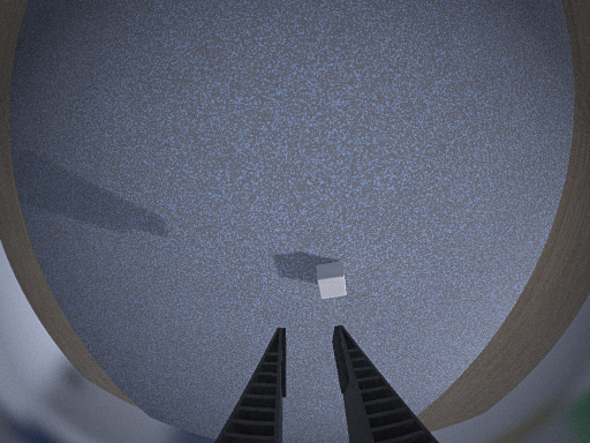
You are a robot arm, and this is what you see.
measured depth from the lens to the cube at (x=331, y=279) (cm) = 16.2
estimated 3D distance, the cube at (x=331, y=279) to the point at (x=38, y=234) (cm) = 42.8
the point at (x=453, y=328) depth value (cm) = 21.1
